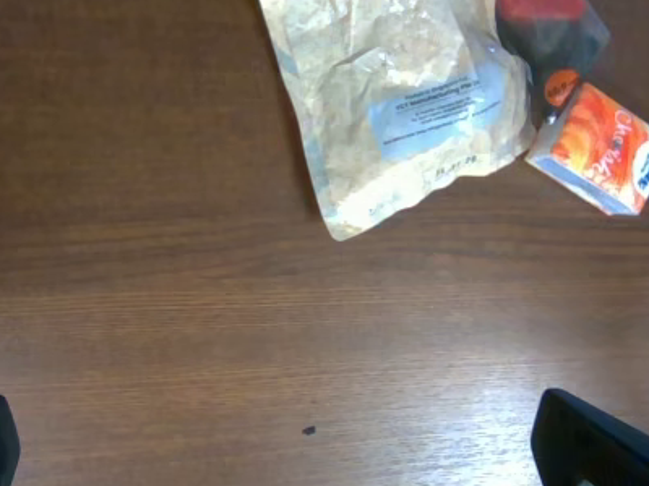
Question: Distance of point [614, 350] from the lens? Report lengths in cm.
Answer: 37.6

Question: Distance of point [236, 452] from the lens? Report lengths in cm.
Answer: 31.5

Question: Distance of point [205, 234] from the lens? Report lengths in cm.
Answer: 30.0

